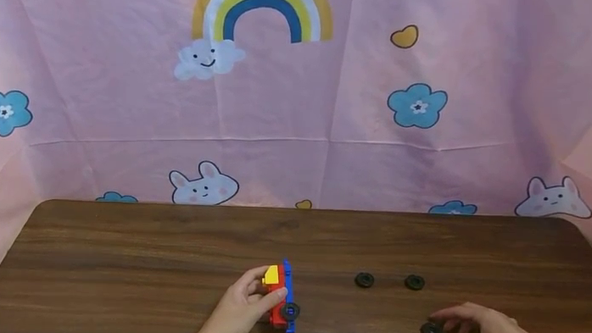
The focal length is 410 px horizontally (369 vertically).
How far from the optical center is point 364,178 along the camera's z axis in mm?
737

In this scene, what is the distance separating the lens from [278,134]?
674 mm

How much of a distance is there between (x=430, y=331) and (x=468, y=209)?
294mm

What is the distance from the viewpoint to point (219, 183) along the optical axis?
733 mm

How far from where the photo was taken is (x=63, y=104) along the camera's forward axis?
614 mm

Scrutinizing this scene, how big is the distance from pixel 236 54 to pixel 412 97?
0.867 feet

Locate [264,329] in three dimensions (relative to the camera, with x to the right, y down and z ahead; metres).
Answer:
(-0.044, 0.260, 0.565)

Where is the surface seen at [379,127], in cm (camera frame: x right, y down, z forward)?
(12.8, -6.7, 66.6)

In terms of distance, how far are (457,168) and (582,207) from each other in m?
0.26

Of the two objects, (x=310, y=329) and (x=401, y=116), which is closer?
(x=310, y=329)

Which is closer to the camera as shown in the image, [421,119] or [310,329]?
[310,329]

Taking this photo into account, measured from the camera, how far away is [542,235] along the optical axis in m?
0.80

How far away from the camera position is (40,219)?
699mm

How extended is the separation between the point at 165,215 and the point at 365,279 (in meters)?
0.38

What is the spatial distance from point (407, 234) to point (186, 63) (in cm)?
48.6

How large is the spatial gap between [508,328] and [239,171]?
0.47m

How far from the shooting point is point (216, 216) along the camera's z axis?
74.3cm

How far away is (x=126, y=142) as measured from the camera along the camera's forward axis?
67.6 centimetres

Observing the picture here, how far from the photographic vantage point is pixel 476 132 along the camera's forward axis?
2.232 ft

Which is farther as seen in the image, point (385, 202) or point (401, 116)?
point (385, 202)

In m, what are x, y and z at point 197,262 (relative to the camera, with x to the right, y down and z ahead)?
(-0.162, 0.175, 0.642)
